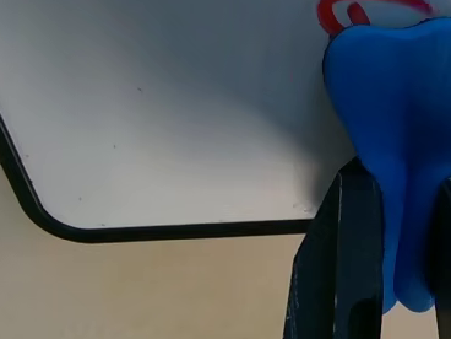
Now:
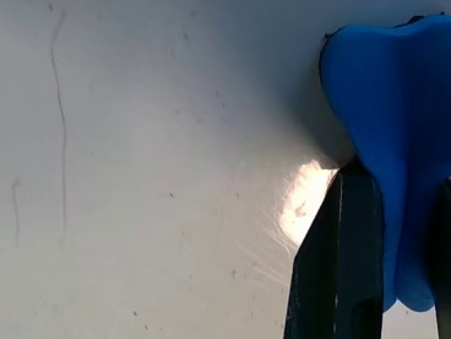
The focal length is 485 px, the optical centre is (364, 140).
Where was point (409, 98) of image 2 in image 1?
moved
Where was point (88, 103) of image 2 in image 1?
out of view
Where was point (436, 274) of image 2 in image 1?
on the gripper
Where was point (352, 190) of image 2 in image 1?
on the gripper
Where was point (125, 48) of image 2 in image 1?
out of view
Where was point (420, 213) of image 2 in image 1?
moved
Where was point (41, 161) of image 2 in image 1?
out of view
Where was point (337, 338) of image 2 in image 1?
on the gripper
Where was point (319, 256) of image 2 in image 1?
on the gripper
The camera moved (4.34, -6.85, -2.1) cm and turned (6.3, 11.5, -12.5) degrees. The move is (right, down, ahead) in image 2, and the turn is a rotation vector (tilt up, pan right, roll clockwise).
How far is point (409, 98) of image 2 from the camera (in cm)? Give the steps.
Match in image 1: it moved, so can't triangulate
Estimated depth ≈ 10.3 cm
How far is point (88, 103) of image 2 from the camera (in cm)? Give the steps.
Match in image 1: out of view, so can't triangulate
Estimated depth ≈ 10.6 cm
